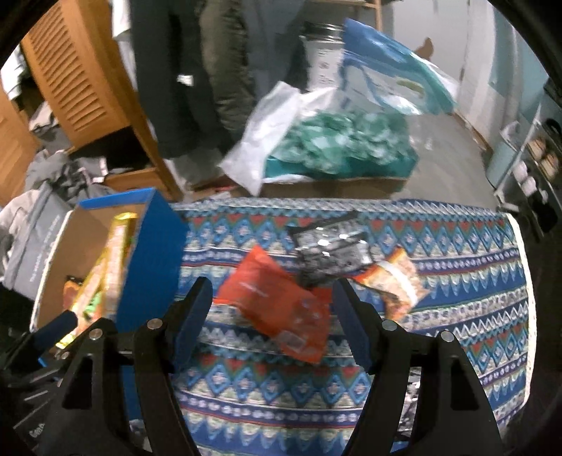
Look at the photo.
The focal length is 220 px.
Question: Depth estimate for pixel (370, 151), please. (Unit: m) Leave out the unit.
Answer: 0.350

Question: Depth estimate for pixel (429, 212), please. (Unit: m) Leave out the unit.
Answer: 0.285

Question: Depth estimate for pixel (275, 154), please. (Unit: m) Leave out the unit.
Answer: 0.405

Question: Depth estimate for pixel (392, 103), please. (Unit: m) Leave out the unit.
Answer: 0.285

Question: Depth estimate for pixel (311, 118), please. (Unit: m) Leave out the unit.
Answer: 0.393

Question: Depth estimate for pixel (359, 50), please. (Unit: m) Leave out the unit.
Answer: 0.254

